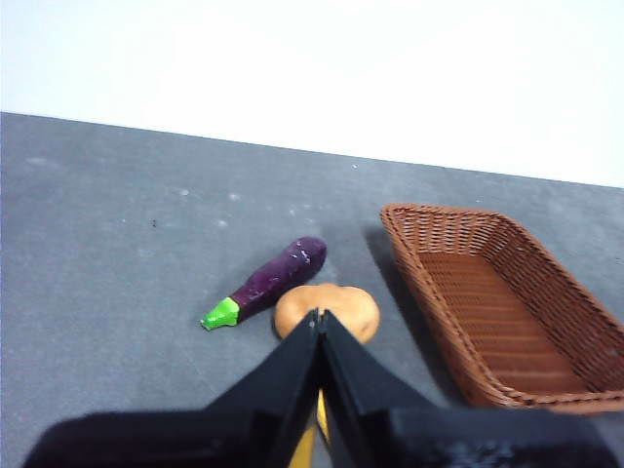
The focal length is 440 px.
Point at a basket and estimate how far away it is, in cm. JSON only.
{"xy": [525, 336], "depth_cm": 47.8}
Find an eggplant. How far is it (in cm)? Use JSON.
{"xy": [299, 262], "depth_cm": 45.5}
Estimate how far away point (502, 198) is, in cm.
81.1
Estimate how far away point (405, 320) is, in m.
0.474
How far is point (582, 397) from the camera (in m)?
0.341
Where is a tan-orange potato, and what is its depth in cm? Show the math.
Position in the image: (352, 304)
Edge pixels: (276, 307), (380, 315)
Span in the image = sqrt((380 - 276)^2 + (315 - 307)^2) = 104 px
True span ≈ 9.3 cm
Distance from the camera = focal length * true span / span in the image = 440 * 9.3 / 104 = 39.3 cm
